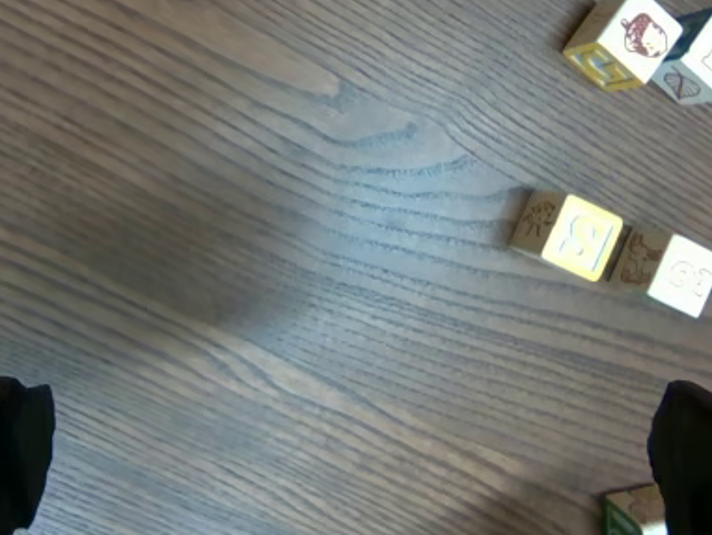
Prompt: Is the fingertip distance to the yellow cube seen at [569, 233] shorter than 18 in?
Options: Yes | No
Response: Yes

